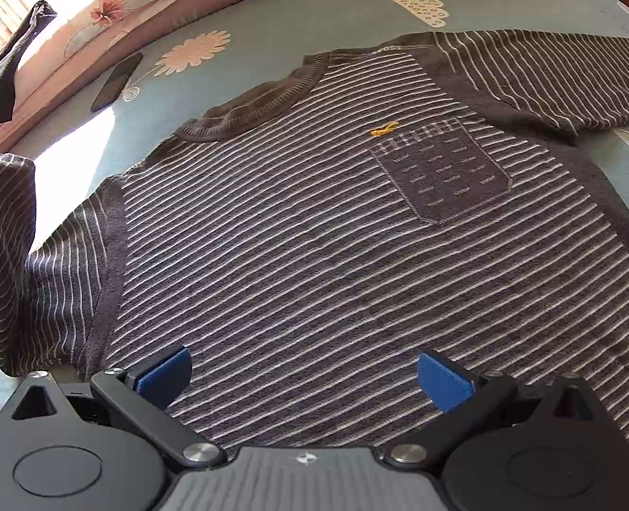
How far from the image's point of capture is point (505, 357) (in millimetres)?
205

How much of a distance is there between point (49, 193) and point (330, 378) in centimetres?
53.1

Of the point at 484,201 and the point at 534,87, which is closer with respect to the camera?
the point at 484,201

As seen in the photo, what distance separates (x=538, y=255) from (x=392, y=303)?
0.398 feet

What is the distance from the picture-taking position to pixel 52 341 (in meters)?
0.302

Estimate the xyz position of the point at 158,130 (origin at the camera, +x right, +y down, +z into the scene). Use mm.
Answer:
(-210, -172, 424)

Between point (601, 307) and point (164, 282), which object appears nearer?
point (601, 307)

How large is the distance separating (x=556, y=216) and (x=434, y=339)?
0.145 m

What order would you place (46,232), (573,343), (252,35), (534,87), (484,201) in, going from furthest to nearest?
1. (252,35)
2. (46,232)
3. (534,87)
4. (484,201)
5. (573,343)

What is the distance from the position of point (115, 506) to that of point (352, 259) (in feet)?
0.794

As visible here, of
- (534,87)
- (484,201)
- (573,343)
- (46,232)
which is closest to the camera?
(573,343)

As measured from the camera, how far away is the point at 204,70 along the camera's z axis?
474 mm

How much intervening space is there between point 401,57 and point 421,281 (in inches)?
10.95

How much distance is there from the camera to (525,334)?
20.8 cm

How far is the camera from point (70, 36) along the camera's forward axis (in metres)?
0.525

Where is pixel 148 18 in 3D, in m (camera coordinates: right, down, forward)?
(-0.357, -0.524, 0.578)

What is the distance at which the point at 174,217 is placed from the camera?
1.110ft

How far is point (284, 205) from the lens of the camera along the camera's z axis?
31.0cm

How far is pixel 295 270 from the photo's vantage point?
27.8 cm

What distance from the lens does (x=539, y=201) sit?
0.244 metres

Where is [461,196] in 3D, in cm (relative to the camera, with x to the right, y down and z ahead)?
(11.9, -4.9, 26.8)

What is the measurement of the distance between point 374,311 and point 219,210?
17.7cm

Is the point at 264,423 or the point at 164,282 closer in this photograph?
the point at 264,423
